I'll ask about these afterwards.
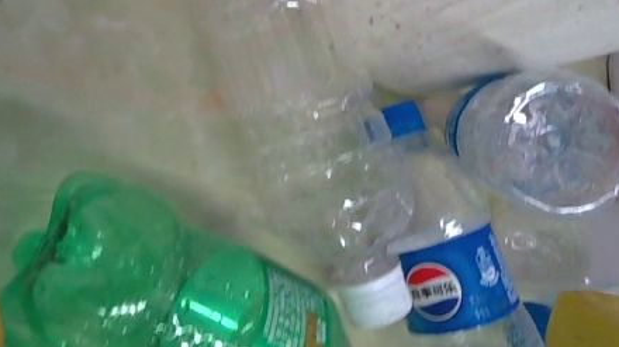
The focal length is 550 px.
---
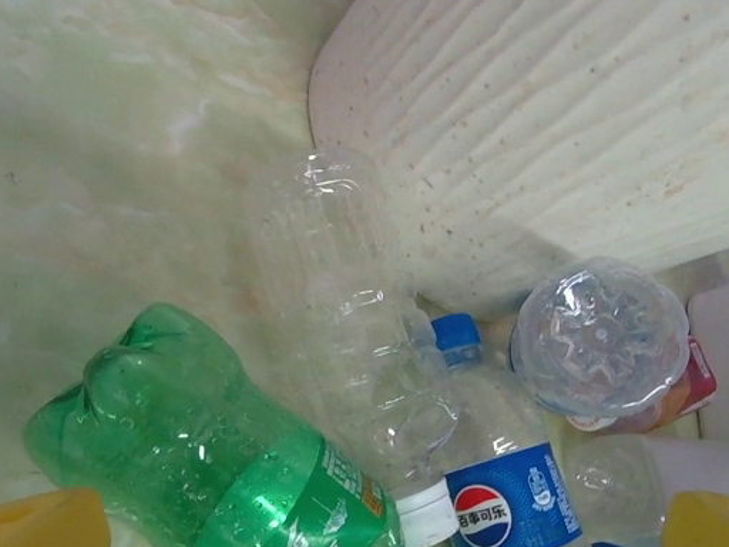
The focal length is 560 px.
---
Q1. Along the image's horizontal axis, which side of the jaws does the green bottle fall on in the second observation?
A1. left

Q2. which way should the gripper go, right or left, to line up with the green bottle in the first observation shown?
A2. left

